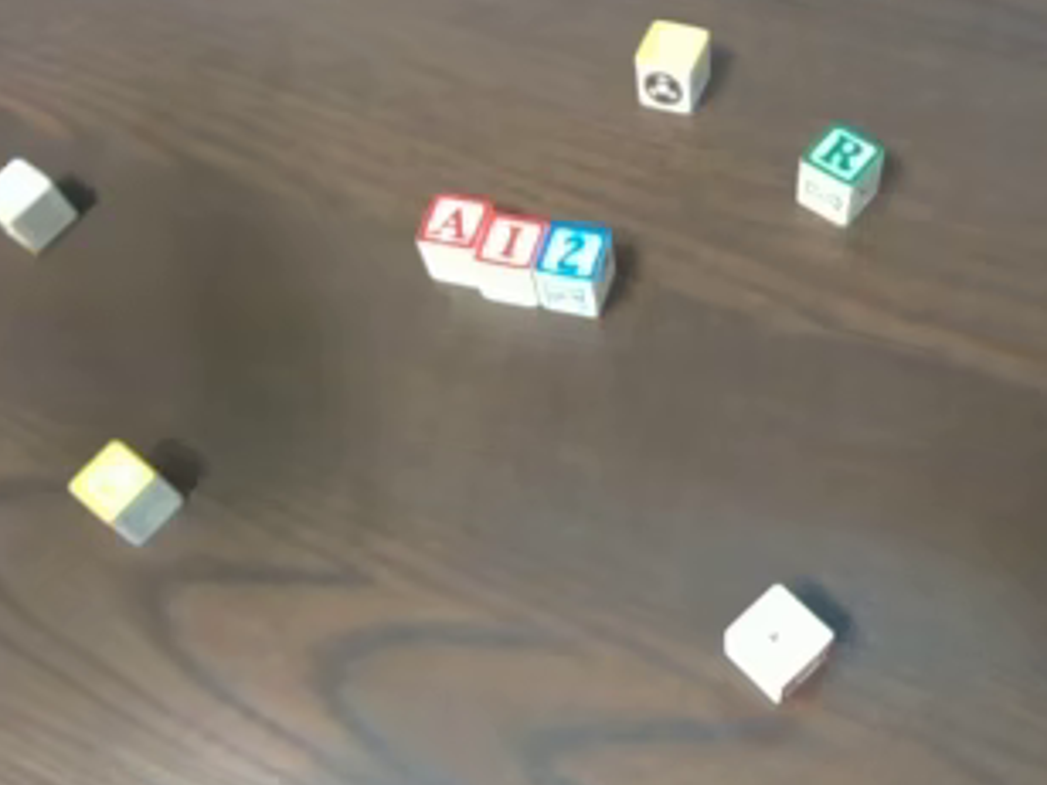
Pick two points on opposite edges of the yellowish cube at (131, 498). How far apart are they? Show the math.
Real span ≈ 4.0 cm
Edges: (92, 463), (161, 525)
Span in the image = sqrt((161 - 92)^2 + (525 - 463)^2) = 93 px
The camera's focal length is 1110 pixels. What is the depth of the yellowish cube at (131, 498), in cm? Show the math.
Distance from the camera = focal length * real span / span in the image = 1110 * 4.0 / 93 = 47.7 cm
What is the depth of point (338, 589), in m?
0.487
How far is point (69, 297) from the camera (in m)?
0.571
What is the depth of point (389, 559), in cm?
49.0
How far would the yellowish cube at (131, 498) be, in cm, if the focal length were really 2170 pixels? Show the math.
Distance from the camera = focal length * real span / span in the image = 2170 * 4.0 / 93 = 93.3 cm
